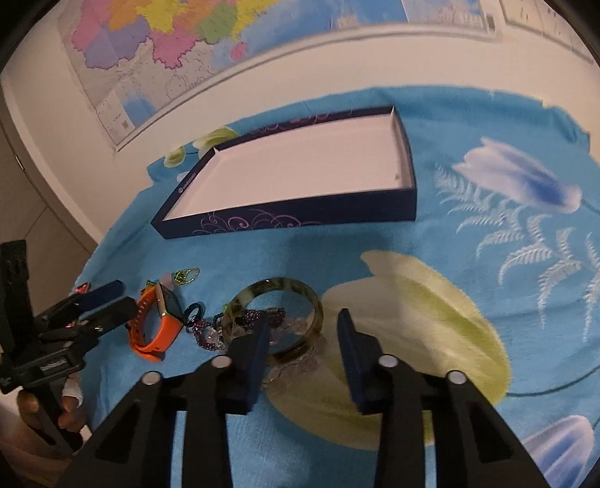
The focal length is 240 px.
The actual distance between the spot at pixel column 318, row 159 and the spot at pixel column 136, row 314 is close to 24.7 centimeters.
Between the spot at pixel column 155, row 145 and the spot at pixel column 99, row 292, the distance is 46.7 centimeters.
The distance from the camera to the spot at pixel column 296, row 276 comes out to 16.8 centimeters.
